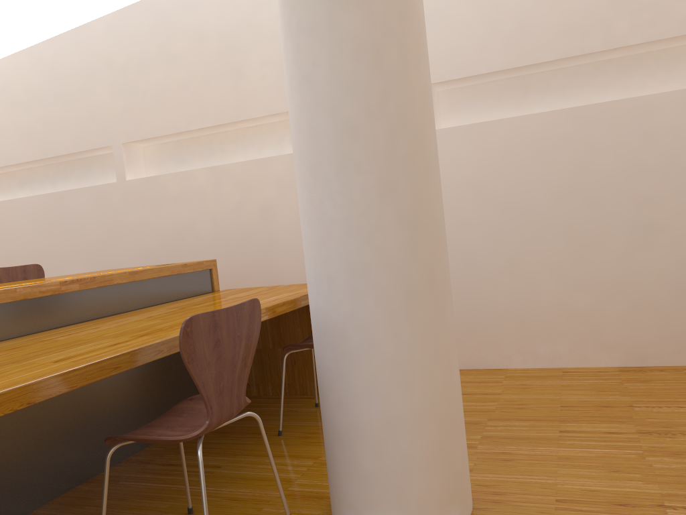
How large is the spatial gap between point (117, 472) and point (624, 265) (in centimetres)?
259

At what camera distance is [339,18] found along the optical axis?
156 centimetres

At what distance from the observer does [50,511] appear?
2060 millimetres

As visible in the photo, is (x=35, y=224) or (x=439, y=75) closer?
(x=439, y=75)

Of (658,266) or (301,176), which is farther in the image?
(658,266)

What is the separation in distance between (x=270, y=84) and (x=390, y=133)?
2.36m

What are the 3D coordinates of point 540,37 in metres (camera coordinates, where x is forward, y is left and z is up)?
(3.15, -1.05, 1.16)

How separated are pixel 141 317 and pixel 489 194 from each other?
1960 mm

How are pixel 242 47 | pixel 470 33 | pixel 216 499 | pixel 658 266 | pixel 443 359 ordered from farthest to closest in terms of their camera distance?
pixel 242 47 > pixel 470 33 > pixel 658 266 > pixel 216 499 > pixel 443 359

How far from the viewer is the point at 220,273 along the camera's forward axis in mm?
3962

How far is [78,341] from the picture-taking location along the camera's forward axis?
184 cm

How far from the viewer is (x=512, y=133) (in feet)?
10.6

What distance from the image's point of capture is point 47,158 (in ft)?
14.6

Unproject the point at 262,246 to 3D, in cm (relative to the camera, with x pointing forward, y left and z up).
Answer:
(384, 52, 7)

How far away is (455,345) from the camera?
1.73 metres

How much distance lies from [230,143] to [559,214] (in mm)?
2223

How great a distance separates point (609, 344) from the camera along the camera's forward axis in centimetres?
314

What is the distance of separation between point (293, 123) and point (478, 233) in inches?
74.4

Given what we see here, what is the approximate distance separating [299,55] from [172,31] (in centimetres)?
272

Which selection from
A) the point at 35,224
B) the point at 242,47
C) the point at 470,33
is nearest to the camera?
the point at 470,33

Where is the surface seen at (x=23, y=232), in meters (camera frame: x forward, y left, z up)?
(4.57, 2.46, 0.19)

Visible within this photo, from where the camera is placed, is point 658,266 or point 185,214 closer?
point 658,266

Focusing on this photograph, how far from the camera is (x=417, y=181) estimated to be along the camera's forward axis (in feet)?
5.28
